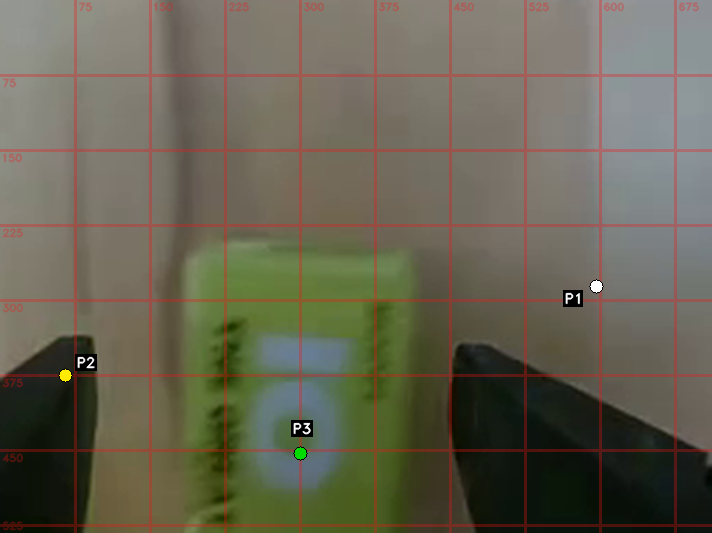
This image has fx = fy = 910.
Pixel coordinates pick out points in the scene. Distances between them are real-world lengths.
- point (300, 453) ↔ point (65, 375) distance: 3 centimeters
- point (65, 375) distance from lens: 9 centimeters
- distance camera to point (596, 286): 13 centimeters
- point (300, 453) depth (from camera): 11 centimeters
